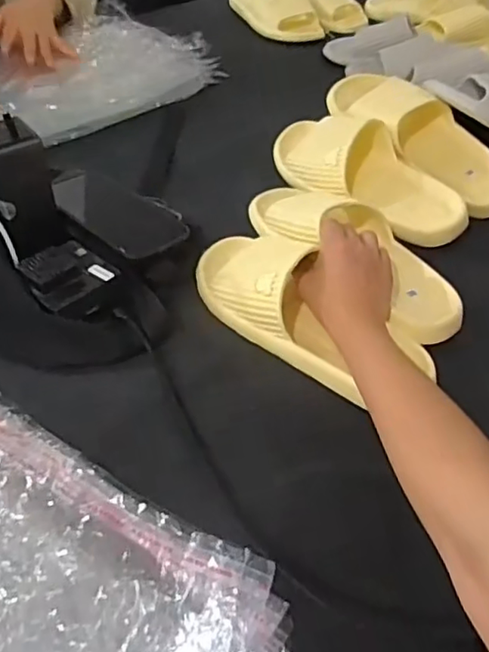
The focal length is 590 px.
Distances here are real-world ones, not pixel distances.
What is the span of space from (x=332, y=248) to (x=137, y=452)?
23.4cm

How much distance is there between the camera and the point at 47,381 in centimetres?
49.1

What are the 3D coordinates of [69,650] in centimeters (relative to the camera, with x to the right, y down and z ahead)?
(-9.8, 18.1, 35.1)

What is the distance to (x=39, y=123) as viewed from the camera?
0.74m

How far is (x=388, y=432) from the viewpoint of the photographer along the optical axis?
0.40m

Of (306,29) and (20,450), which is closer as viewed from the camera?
(20,450)

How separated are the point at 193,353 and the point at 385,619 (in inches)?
9.67

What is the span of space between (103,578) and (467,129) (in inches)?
24.68

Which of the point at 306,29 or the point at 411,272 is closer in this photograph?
the point at 411,272

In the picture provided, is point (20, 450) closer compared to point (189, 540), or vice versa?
point (189, 540)

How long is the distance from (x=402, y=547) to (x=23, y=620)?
235 mm

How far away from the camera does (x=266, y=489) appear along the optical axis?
436mm

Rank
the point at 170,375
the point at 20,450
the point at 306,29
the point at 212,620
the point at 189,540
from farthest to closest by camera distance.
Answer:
the point at 306,29 > the point at 170,375 > the point at 20,450 > the point at 189,540 > the point at 212,620

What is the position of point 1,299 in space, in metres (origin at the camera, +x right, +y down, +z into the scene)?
(-0.213, -0.024, 0.527)

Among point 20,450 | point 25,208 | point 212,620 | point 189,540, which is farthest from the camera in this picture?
point 25,208

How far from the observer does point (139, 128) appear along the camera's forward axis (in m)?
0.79

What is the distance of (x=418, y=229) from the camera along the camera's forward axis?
0.63m

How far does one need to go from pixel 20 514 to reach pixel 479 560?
0.919ft

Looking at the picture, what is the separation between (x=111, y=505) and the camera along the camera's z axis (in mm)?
404

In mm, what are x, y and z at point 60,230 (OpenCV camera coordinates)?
(-184, -96, 591)

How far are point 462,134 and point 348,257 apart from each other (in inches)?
12.55

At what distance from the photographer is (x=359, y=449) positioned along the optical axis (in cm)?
43.3

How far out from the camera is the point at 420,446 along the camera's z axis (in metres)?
0.36
